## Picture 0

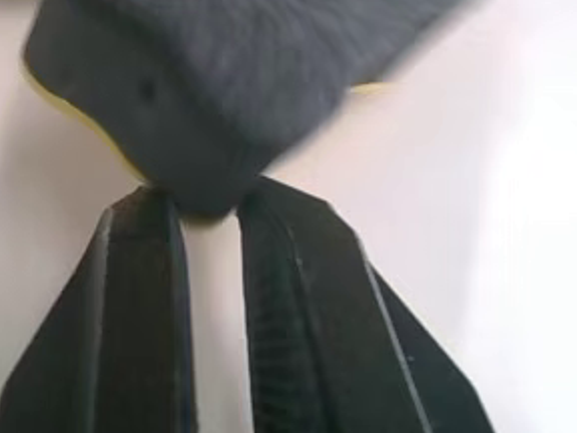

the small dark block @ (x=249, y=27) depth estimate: 8.3 cm
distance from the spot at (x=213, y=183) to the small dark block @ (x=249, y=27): 1.7 cm
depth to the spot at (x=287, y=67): 8.3 cm
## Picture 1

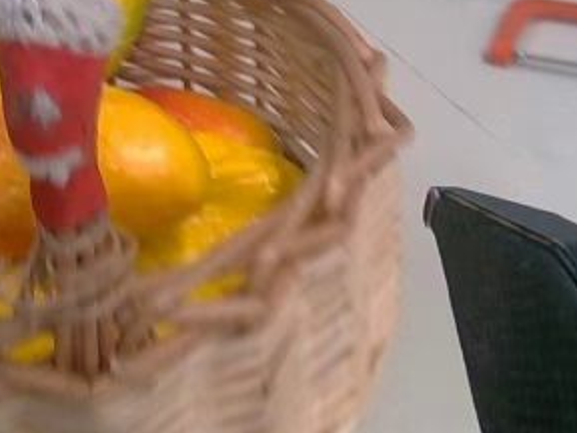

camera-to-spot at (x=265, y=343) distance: 16.0 cm
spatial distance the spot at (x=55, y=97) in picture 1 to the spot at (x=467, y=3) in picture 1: 39.9 cm
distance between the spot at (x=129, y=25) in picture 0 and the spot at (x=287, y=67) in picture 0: 1.7 cm
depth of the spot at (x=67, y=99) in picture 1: 11.1 cm
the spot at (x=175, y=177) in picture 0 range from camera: 8.5 cm
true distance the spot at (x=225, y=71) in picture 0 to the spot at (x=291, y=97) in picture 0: 0.7 cm
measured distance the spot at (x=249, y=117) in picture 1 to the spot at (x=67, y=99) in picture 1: 17.3 cm
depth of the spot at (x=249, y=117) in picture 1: 28.3 cm
